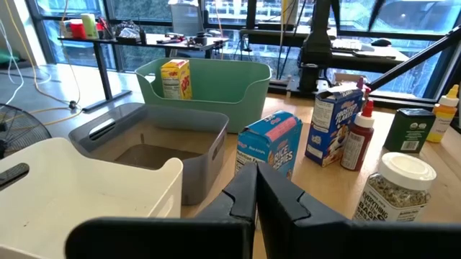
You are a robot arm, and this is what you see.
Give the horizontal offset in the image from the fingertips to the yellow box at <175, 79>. Something like 5 in left.
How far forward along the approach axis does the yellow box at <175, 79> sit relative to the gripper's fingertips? The yellow box at <175, 79> is 16 in ahead.
